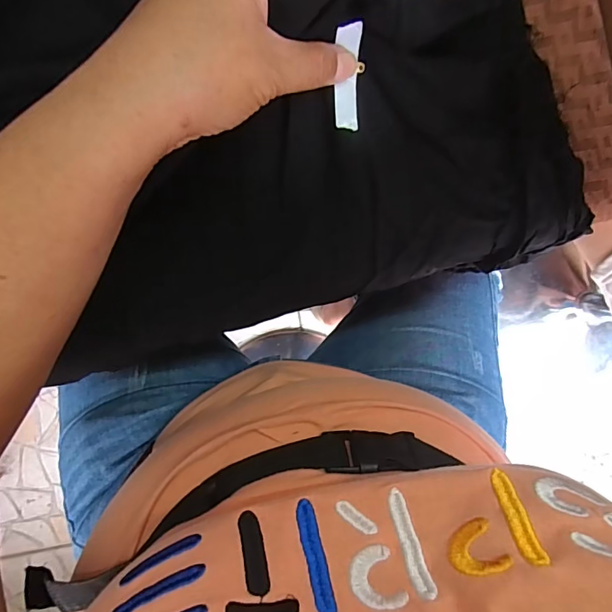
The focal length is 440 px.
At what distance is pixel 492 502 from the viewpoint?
0.177 metres

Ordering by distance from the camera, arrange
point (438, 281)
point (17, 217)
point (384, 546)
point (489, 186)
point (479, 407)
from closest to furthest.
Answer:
point (17, 217) → point (384, 546) → point (489, 186) → point (479, 407) → point (438, 281)

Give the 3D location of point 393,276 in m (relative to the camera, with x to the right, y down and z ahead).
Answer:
(0.057, -0.019, 0.289)

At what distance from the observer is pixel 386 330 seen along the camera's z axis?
461mm

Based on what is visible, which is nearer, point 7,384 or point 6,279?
point 6,279

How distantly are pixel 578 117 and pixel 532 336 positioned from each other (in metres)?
1.020

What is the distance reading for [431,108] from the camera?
0.246m

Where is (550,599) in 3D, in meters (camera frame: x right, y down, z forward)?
(0.079, 0.094, 0.143)

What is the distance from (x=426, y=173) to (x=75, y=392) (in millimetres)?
365

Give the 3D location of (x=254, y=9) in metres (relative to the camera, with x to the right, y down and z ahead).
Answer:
(-0.020, -0.117, 0.175)

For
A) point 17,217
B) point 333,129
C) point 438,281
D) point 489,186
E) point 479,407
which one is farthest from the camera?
point 438,281

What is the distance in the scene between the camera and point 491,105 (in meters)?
0.258

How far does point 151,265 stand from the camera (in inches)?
10.36

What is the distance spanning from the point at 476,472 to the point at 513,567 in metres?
0.043

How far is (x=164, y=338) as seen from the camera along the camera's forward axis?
0.944 feet

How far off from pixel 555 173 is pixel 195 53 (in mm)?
223

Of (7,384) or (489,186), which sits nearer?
(7,384)

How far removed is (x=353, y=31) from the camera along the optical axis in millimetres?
208

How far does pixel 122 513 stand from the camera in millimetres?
266

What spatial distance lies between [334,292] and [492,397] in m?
0.244

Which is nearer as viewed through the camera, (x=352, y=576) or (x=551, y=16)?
(x=352, y=576)

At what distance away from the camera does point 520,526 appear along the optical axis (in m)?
0.165

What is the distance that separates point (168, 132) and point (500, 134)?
19.3 cm
